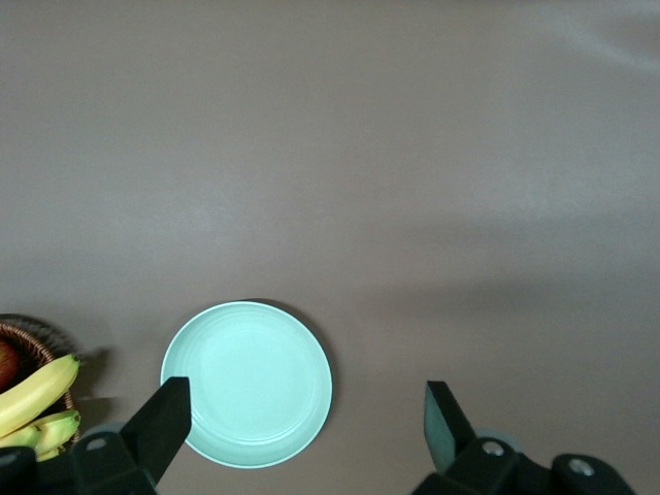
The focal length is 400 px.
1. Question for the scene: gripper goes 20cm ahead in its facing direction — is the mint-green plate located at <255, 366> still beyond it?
yes
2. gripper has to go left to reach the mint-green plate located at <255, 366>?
yes
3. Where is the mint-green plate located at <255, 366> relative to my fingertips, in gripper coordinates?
left by 8.4cm / down by 10.2cm / forward by 30.6cm
